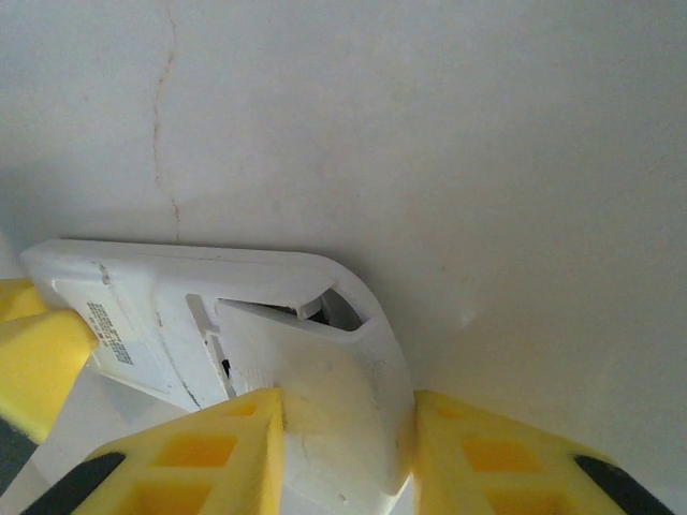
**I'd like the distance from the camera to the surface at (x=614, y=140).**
54 millimetres.

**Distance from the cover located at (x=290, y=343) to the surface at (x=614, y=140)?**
62 millimetres.

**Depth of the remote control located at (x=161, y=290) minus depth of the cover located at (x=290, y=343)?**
20 millimetres.

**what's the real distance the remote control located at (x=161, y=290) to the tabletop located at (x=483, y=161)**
79 millimetres.

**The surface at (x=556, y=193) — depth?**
61 millimetres.

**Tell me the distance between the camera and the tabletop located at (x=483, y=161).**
64 millimetres.

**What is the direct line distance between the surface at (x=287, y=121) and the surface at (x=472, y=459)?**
69 millimetres.

